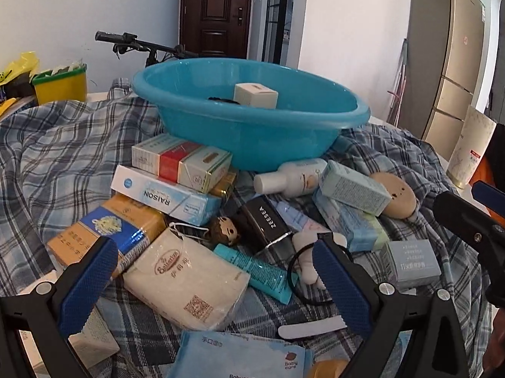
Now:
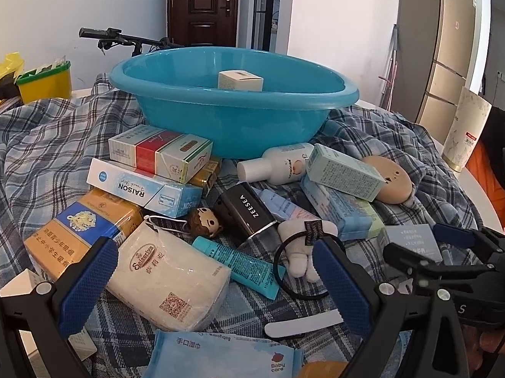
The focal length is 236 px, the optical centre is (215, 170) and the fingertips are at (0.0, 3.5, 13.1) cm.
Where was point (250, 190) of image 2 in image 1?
[269, 203]
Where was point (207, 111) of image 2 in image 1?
[226, 124]
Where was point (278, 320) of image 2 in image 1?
[290, 323]
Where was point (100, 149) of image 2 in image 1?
[120, 155]
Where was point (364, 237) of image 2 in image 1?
[369, 249]
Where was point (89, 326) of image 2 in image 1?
[112, 326]
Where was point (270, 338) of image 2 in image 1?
[283, 339]
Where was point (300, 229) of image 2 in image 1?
[313, 240]
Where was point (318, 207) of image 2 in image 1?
[329, 219]
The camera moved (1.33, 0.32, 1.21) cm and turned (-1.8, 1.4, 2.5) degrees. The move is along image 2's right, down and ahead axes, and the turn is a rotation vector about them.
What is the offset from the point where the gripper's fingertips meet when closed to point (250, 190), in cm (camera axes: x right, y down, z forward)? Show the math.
Same point in image 1: (269, 203)
Lens distortion: small
Corrected for the turn = (269, 203) rotated by (1.8, -1.4, -2.5) degrees = (264, 193)
Shift in x = 264 − 250 = 14 px
Pixels from centre = 264 − 215 = 49 px
Depth = (focal length × move right − pixels from centre × move ahead) ÷ shift = (236 × 1.33 − 49 × 1.21) ÷ 14 = (313.88 − 59.29) ÷ 14 = 254.59 ÷ 14 = 18.2 cm
Right of the camera = (x − centre x) × depth ÷ focal length = (250 − 215) × 18.2 ÷ 236 = 2.7 cm
Down from the camera = (y − centre y) × depth ÷ focal length = (190 − 170) × 18.2 ÷ 236 = 1.5 cm
Offset = (right, down, depth) − fingertips = (2.7, 1.5, 18.2) − (0.0, 3.5, 13.1) = (2.7, -2.0, 5.1) cm
If I closed now, would that point be between the fingertips? no
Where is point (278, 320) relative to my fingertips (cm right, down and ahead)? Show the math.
Same point in image 1: (290, 323)
Lens distortion: too large to triangulate
Depth ≈ 13.1 cm
Right of the camera ≈ 4.2 cm
Down from the camera ≈ 10.1 cm
Offset = (right, down, depth) − fingertips = (4.2, 10.1, 13.1) − (0.0, 3.5, 13.1) = (4.2, 6.6, 0.0) cm
If I closed now, would that point be between the fingertips? no
